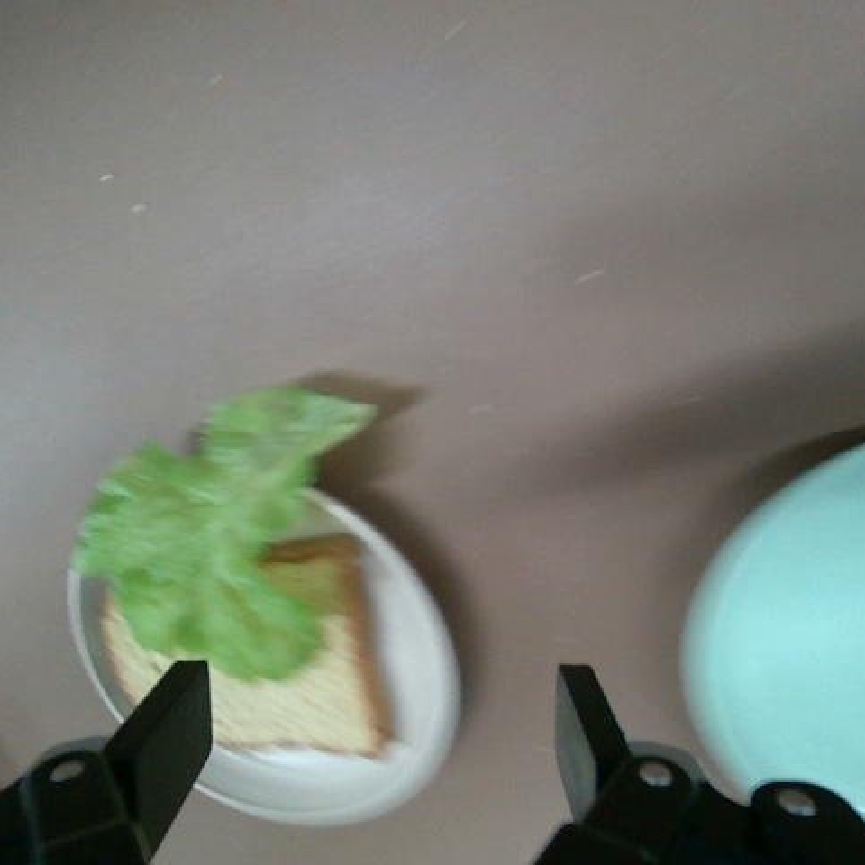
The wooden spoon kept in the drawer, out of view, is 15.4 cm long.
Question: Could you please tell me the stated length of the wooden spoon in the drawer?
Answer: 15.4 cm

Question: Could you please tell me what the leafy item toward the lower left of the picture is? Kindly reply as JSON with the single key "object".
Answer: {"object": "lettuce leaf"}

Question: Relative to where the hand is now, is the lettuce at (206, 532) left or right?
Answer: left

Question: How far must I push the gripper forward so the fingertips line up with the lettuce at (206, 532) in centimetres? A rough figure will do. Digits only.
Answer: 13

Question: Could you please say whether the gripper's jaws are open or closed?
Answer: Open

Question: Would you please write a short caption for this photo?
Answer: Making a sandwich with a robot gripper

